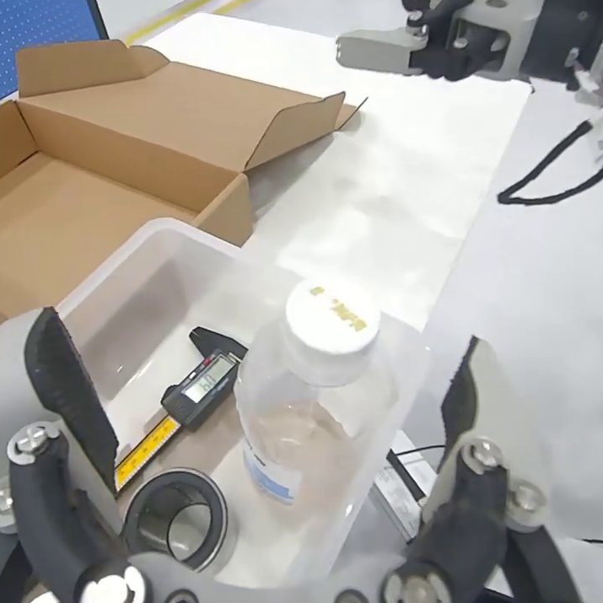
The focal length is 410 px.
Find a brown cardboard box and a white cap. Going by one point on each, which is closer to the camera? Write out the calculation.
Brown cardboard box: pixel (115, 137), depth ≈ 40.2 cm
White cap: pixel (332, 323), depth ≈ 11.7 cm
Depths: 11.7 < 40.2
Closer: white cap
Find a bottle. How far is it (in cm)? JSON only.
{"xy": [314, 391], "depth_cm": 13.9}
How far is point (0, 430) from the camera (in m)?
0.088
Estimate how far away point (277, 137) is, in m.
0.371
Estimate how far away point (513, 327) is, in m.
1.221
